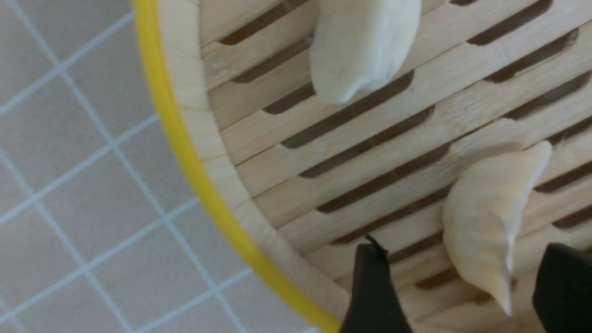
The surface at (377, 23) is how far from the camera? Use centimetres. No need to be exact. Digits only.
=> 12
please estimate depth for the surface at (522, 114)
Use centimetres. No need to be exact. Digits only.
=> 14
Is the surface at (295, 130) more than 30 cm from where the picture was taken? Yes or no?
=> No.
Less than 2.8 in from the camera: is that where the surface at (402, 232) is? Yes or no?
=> No.
